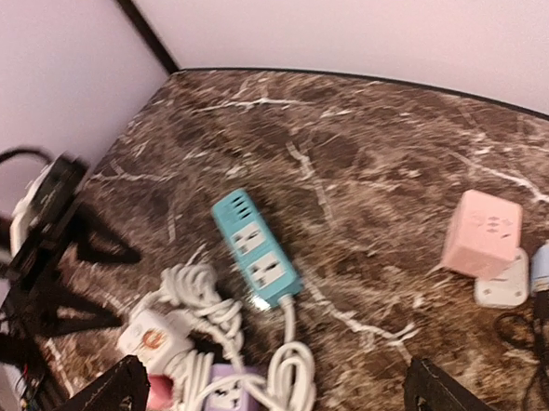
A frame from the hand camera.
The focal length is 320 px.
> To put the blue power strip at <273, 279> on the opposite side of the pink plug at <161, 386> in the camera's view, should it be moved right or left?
Left.
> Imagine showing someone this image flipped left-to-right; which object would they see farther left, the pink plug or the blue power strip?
The blue power strip.
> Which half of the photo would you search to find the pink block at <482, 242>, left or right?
Right.
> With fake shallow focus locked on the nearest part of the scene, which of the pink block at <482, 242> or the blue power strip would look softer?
The blue power strip.
